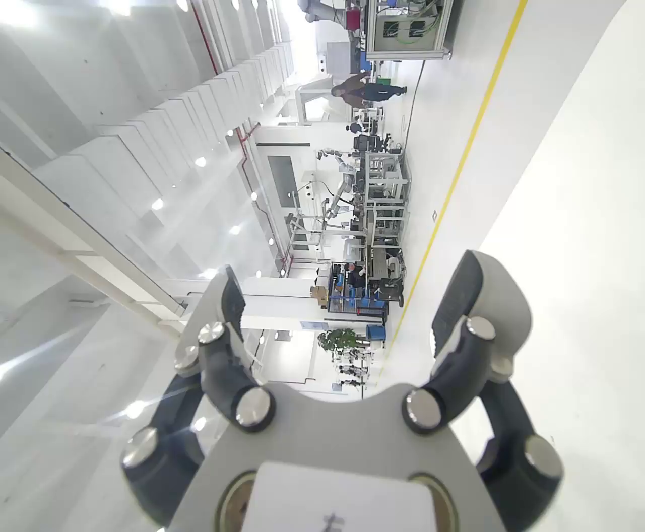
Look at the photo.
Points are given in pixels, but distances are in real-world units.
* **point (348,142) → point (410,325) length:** 506 cm
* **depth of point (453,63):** 228 cm
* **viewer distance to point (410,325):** 371 cm
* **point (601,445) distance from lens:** 29 cm
